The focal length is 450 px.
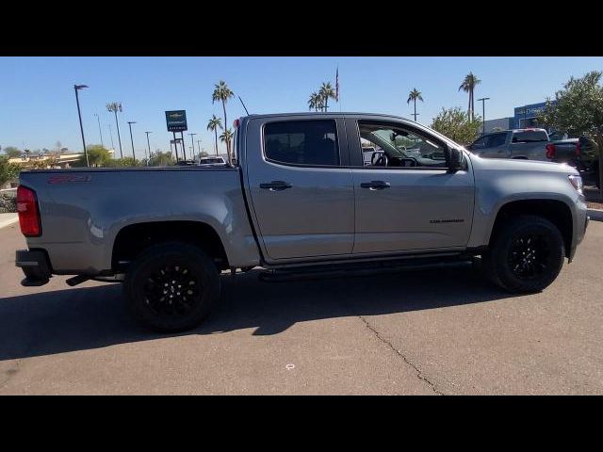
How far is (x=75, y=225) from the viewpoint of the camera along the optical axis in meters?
3.95

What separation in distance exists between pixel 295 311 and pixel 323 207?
3.84 ft

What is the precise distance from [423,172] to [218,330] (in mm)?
2595

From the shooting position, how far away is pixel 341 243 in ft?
14.8

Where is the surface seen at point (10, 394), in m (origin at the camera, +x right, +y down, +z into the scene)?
(-2.08, 1.20, 3.23)

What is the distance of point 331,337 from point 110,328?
2221 mm

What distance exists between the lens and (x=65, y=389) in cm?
328

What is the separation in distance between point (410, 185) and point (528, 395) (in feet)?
7.38

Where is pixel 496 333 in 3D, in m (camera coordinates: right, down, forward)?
(1.71, 0.95, 3.96)

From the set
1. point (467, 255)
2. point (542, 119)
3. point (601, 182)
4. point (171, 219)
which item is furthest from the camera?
point (542, 119)

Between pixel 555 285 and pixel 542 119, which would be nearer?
pixel 555 285

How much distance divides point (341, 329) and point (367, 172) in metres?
1.55

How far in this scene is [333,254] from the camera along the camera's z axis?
4.56 m

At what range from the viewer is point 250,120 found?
14.7 feet

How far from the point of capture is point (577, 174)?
5164 mm

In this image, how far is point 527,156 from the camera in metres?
14.1

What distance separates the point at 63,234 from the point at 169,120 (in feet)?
143

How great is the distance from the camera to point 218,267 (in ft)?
14.9

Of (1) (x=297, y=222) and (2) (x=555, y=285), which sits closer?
(1) (x=297, y=222)

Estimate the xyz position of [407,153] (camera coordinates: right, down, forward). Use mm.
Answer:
(1331, -917, 5660)

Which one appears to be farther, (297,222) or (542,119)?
(542,119)

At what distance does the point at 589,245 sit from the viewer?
709 cm

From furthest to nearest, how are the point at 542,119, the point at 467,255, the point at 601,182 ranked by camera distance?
the point at 542,119, the point at 601,182, the point at 467,255
